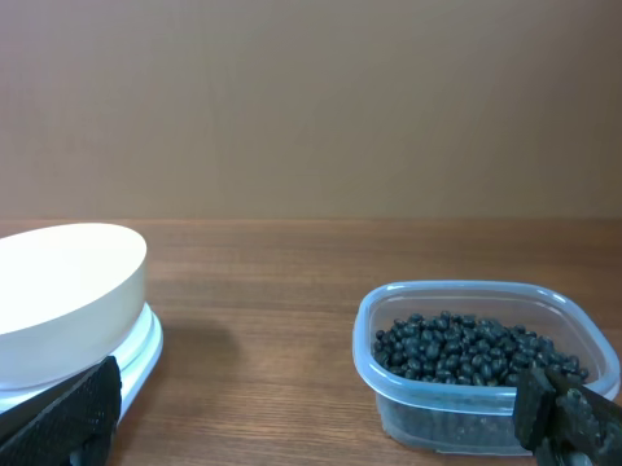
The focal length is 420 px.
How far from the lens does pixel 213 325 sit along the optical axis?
0.419m

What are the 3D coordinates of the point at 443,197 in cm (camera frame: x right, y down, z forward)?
(19.1, -5.1, 59.6)

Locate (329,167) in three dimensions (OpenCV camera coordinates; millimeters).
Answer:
(28, -93, 600)

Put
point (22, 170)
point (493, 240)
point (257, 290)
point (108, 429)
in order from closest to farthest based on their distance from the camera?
point (108, 429), point (257, 290), point (493, 240), point (22, 170)

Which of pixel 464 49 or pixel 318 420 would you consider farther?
pixel 464 49

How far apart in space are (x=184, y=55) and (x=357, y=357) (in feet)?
1.542

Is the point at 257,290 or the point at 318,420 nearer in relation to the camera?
the point at 318,420

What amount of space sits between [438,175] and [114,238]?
417 millimetres

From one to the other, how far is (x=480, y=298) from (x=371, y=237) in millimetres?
254

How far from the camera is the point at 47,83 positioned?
0.598 m

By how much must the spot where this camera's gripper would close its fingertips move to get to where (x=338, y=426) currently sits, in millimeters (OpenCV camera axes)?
(18, 106, 209)

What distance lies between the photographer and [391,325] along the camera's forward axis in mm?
331

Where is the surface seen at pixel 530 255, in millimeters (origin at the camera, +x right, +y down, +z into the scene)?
(269, 28, 503)

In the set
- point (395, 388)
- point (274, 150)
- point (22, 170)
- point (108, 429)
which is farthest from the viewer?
point (22, 170)

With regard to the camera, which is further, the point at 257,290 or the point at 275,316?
the point at 257,290

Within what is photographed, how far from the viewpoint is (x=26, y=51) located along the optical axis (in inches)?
22.92

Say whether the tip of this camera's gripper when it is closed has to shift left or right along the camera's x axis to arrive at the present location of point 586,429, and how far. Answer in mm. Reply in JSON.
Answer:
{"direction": "right", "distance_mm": 46}

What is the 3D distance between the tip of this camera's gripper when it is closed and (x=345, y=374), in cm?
26.9

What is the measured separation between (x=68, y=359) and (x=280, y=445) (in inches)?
6.25

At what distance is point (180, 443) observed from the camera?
0.983 feet

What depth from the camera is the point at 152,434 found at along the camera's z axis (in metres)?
0.308

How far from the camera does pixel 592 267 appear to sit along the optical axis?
0.472 meters

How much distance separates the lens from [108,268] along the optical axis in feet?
1.314

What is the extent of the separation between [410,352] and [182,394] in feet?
0.608

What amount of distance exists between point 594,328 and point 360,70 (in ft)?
1.309

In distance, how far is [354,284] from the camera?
471mm

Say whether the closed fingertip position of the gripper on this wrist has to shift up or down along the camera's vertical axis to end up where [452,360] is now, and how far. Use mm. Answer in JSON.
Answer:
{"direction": "down", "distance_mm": 51}
